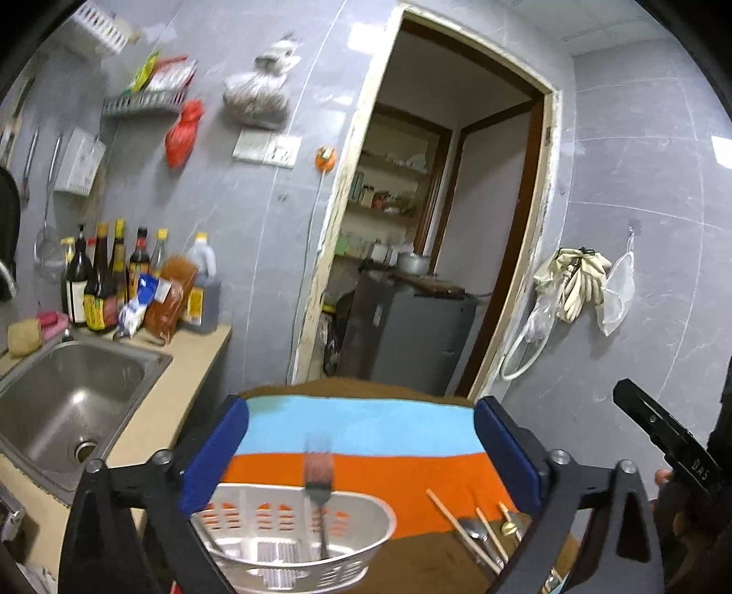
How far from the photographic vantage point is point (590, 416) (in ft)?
2.093

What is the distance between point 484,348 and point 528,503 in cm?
110.8

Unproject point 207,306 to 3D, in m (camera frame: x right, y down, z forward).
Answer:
(-0.392, -0.030, 0.640)

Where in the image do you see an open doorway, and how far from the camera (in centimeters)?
(439, 229), 191.5 centimeters

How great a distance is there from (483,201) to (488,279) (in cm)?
50.3

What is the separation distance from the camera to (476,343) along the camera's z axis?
112.1 centimetres

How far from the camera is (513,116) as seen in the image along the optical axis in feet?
3.735

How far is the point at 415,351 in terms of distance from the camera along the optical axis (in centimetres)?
135.2

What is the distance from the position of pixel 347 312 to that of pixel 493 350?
1.026 m

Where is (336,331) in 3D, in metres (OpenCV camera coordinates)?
(-0.170, 0.091, 1.897)

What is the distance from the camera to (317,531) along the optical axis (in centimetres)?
22.0

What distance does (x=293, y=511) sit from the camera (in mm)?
212

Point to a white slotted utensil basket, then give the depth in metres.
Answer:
[366,503], 0.206 metres

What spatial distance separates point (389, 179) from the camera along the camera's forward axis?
1.995 metres

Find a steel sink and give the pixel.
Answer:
(69,402)

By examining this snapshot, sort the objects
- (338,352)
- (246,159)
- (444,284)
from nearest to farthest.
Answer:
(246,159) < (444,284) < (338,352)

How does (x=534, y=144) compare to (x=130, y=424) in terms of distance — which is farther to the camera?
(x=534, y=144)

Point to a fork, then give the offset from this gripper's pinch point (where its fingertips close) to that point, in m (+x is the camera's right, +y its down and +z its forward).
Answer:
(319, 480), offset (-0.036, 0.104, 0.080)

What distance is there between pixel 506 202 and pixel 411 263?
641 millimetres

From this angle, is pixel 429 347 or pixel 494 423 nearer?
pixel 494 423

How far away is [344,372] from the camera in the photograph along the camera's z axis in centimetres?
174.3
